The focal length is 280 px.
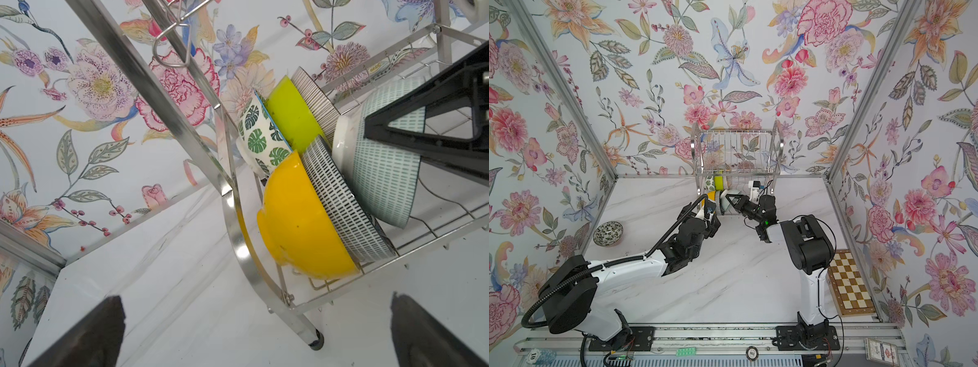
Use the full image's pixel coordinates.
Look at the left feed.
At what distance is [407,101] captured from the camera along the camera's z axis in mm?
168

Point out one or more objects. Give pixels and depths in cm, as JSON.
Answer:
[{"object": "speckled bowl", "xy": [341, 193], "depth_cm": 19.4}, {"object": "celadon bowl", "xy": [380, 180], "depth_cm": 18.7}, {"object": "rack", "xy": [239, 253], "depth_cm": 21.1}]

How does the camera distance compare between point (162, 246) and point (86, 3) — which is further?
point (162, 246)

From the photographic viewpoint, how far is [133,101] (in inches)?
19.08

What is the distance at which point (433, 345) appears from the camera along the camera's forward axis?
76 millimetres

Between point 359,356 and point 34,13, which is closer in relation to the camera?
point 359,356

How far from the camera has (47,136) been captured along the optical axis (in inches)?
19.61

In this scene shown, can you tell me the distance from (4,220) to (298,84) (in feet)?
2.072

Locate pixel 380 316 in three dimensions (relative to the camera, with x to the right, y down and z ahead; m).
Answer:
(0.128, 0.115, 0.267)

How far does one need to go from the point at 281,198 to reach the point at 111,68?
15.10 inches

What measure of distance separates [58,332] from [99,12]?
0.518 m

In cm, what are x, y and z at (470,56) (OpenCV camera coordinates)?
(12.4, -6.5, 14.1)

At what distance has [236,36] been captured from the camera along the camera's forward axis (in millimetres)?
443

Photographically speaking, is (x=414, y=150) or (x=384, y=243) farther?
(x=384, y=243)

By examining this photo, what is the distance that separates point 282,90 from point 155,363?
0.341m

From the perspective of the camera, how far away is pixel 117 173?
0.561 m

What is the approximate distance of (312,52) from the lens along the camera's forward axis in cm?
47.2

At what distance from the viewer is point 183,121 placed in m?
0.196
